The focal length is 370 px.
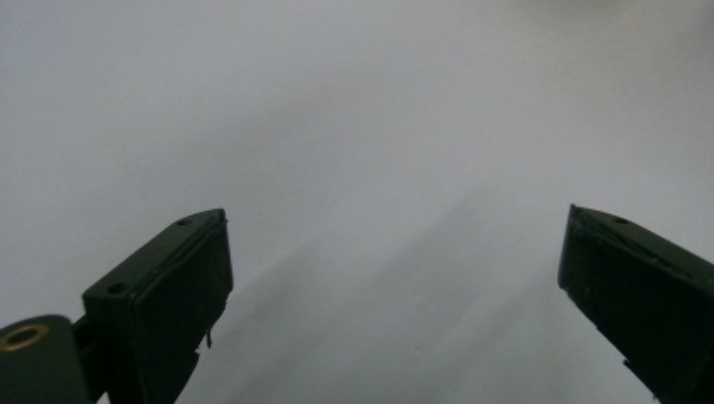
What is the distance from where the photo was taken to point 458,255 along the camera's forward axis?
12.9cm

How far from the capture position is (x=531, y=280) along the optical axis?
12.6 cm

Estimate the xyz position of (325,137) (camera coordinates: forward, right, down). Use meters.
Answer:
(0.150, -0.013, -0.027)

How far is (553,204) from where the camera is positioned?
0.14m

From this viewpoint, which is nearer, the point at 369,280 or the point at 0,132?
the point at 369,280

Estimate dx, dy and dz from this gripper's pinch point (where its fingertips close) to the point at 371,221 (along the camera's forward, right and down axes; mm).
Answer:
(21, -4, 0)

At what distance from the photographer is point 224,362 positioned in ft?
0.37

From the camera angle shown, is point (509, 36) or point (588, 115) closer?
point (588, 115)

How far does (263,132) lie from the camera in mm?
150

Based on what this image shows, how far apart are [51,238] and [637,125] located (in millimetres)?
236

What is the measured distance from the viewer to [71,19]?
17.6cm

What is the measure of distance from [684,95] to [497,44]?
8.6cm

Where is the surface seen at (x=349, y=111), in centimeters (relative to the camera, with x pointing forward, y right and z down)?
(15.6, -0.3, -3.9)

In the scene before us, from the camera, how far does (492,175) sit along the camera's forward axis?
144 millimetres

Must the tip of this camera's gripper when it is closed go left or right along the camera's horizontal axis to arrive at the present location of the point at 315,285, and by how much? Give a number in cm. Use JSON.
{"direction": "left", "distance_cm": 2.4}

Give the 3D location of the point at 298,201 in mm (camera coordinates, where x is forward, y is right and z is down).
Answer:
(137, -22, 0)

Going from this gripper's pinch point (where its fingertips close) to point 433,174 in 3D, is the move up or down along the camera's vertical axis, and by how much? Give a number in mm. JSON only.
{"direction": "up", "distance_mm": 18}

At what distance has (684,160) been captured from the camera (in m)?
0.15

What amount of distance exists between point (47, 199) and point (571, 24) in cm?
24.7

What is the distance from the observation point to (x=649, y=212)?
0.454 ft

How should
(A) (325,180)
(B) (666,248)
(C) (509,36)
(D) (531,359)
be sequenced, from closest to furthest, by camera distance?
(B) (666,248) < (D) (531,359) < (A) (325,180) < (C) (509,36)

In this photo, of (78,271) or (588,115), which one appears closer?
(78,271)

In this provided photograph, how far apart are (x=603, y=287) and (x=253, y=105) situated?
139 mm

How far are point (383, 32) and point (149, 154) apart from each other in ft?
0.39

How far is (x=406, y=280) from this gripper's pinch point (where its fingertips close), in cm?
2.3

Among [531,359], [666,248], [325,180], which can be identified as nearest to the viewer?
[666,248]
